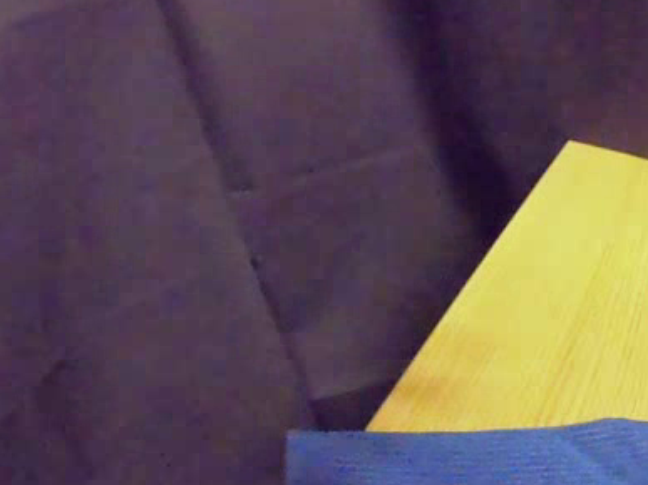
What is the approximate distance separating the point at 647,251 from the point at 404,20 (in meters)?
0.332

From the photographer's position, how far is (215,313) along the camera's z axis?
19.96 inches

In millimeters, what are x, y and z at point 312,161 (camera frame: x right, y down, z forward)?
(-13, -93, 529)

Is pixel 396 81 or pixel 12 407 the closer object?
pixel 12 407

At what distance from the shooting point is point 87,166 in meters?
0.397

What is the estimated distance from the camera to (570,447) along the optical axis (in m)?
0.193

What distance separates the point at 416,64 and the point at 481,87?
2.71 inches

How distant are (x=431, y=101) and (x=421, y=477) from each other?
448 mm

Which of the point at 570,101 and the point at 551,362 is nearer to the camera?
the point at 551,362

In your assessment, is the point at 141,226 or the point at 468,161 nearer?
the point at 141,226

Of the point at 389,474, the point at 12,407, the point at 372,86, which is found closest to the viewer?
the point at 389,474

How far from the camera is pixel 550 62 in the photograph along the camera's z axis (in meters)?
0.435

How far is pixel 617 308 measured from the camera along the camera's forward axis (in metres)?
0.266

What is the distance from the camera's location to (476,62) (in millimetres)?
480

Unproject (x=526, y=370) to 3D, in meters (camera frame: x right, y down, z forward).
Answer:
(0.098, 0.068, 0.238)

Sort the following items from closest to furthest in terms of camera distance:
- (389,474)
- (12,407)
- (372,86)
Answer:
1. (389,474)
2. (12,407)
3. (372,86)

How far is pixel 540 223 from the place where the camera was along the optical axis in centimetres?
34.4

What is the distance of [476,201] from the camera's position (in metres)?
0.600

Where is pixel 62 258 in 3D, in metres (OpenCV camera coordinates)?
(-0.210, 0.001, 0.398)

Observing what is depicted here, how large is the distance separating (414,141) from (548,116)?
14.5 centimetres

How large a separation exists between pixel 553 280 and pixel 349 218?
0.305 m

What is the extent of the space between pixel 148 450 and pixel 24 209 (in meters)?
0.295

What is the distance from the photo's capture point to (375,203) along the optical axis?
0.580 m
